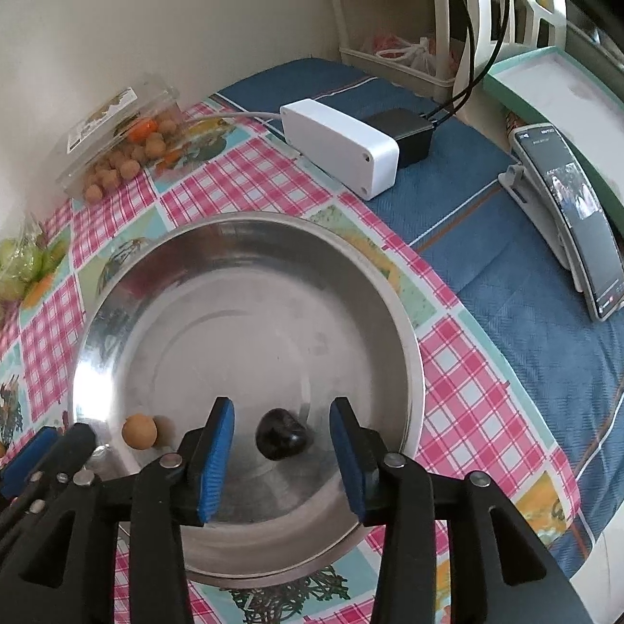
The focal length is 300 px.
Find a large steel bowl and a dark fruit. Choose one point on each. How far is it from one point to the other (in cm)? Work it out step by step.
Large steel bowl: at (377, 298), depth ≈ 14.8 cm
Dark fruit: at (282, 439), depth ≈ 14.4 cm
Gap across the image ≈ 8.8 cm
Depth gap = 14.8 - 14.4 = 0.4 cm
Straight-line distance = √(gap across the image² + depth gap²) = √(8.8² + 0.4²) = 8.8 cm
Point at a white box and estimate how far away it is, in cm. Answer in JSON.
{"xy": [339, 144], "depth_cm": 18.4}
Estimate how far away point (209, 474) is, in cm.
7.5
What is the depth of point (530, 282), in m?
0.155
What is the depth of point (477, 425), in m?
0.138
